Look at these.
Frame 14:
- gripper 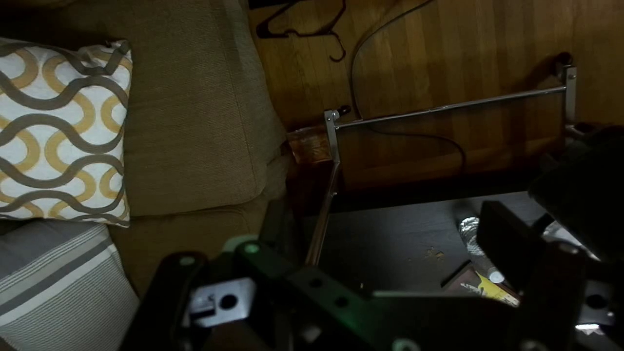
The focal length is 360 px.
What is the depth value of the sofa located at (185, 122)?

The depth is 33.0 inches.

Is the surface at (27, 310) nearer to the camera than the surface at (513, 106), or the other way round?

The surface at (27, 310), by the look of it.

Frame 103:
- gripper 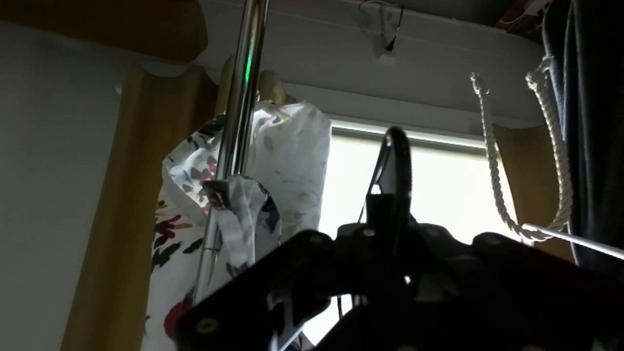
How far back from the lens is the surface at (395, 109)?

Roughly 58.8 inches from the viewpoint.

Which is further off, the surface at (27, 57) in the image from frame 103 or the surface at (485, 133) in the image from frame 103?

I think the surface at (27, 57) in the image from frame 103.

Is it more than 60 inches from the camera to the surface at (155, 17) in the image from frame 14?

nope

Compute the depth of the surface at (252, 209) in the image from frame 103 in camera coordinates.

10.2 inches.

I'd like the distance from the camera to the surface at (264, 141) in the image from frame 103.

Roughly 13.7 inches from the viewpoint.

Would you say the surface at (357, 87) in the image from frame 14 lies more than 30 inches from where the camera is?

yep

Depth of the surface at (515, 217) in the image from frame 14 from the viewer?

Maybe 5.5 inches.

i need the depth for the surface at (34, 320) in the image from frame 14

Looks like 32.4 inches.

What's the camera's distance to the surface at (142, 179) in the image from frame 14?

35.9 inches, roughly.

